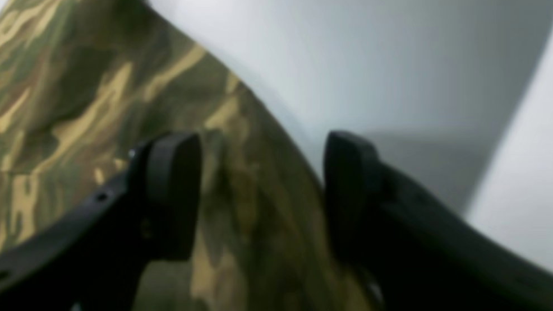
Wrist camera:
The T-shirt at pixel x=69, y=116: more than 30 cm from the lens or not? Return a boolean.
False
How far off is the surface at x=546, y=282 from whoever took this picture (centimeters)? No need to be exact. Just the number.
5
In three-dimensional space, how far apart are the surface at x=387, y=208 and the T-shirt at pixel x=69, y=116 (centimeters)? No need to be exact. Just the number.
16
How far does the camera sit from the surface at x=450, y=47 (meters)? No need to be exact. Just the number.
0.12
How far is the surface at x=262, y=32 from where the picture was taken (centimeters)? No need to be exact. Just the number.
15
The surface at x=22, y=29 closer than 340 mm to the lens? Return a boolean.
True
